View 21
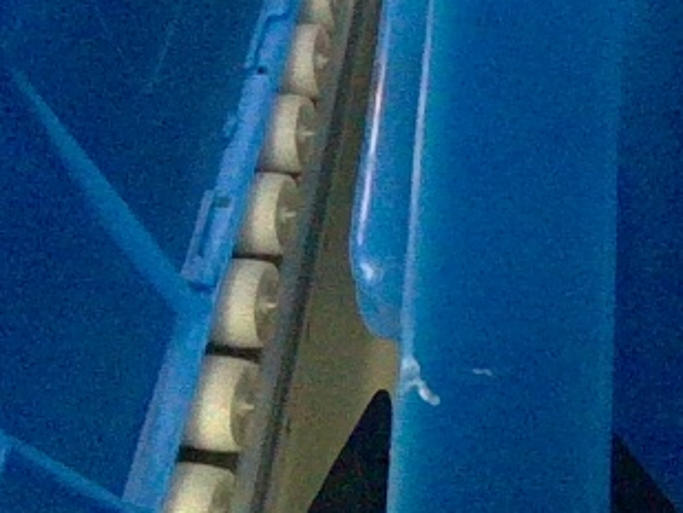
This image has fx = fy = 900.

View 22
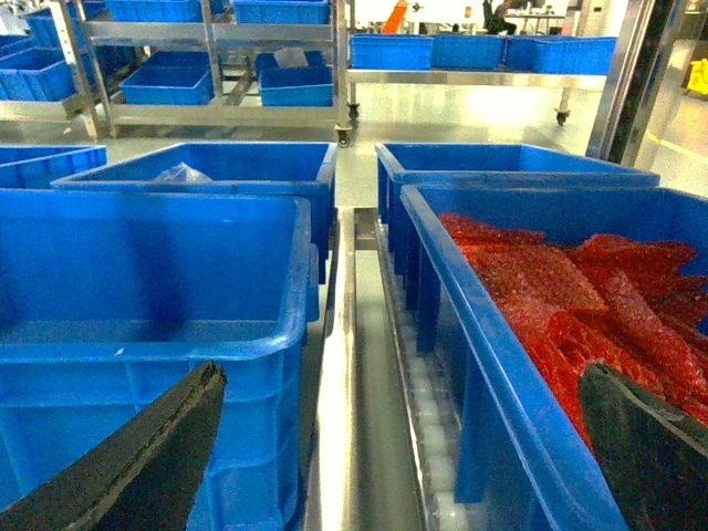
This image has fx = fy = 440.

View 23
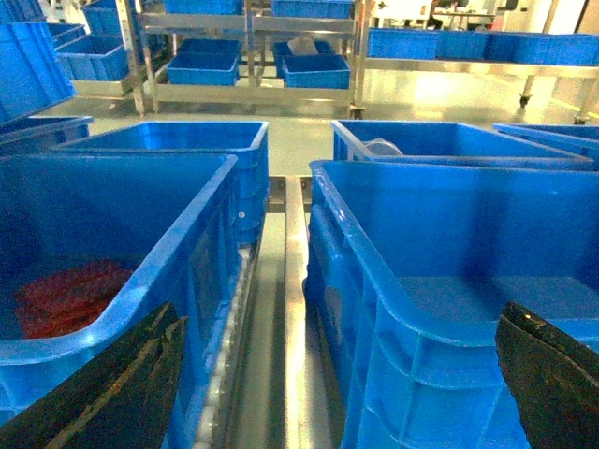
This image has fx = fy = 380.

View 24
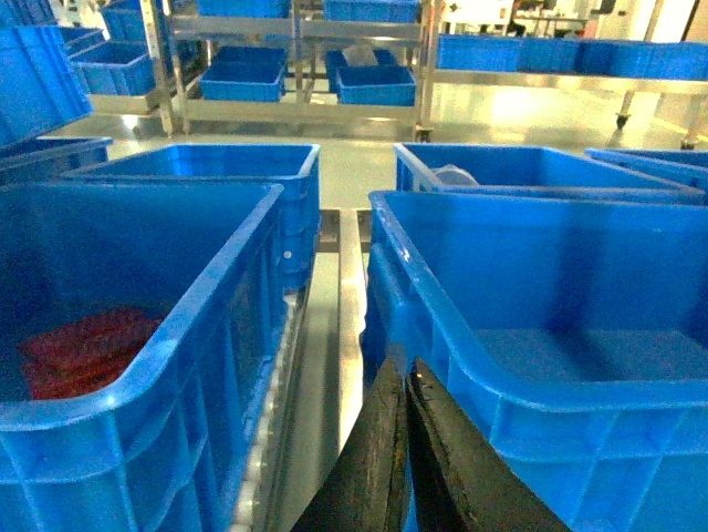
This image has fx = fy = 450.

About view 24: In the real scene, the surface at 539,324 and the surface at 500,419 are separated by 41.1 centimetres, point to point.
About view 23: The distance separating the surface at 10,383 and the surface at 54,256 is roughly 51.0 centimetres.
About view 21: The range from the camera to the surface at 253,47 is 34.5 centimetres.
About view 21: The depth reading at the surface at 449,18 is 6.8 centimetres.
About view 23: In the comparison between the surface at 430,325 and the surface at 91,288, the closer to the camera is the surface at 430,325.
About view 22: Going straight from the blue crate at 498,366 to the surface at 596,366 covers 10.1 centimetres.
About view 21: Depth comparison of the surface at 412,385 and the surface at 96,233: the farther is the surface at 96,233.
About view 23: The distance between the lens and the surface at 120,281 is 45.5 centimetres.
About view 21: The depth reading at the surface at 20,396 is 21.0 centimetres.
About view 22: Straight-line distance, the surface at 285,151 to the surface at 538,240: 64.3 centimetres.
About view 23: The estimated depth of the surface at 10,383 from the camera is 14.9 centimetres.
